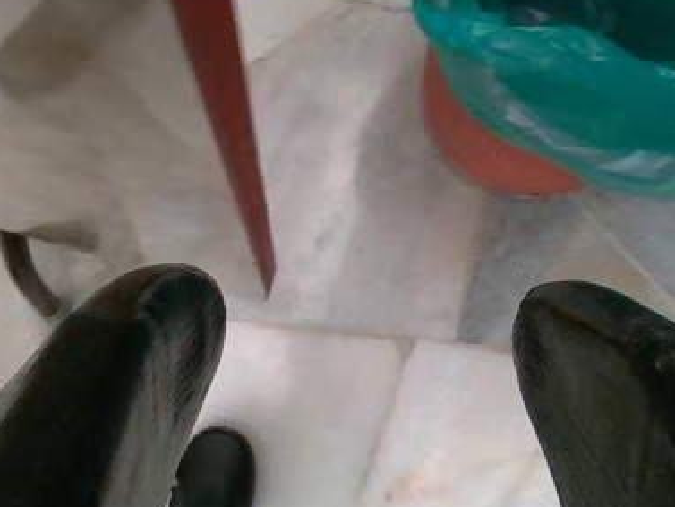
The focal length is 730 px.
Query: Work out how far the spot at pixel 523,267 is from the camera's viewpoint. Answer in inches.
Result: around 26.0 in
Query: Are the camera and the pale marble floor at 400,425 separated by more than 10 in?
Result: yes
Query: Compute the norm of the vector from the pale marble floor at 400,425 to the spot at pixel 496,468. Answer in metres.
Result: around 0.092 m
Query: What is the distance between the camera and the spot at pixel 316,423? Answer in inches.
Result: around 25.2 in
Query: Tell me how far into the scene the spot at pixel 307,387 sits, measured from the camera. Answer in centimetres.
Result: around 64.5 cm
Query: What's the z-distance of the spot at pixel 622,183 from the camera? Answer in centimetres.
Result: around 41.5 cm
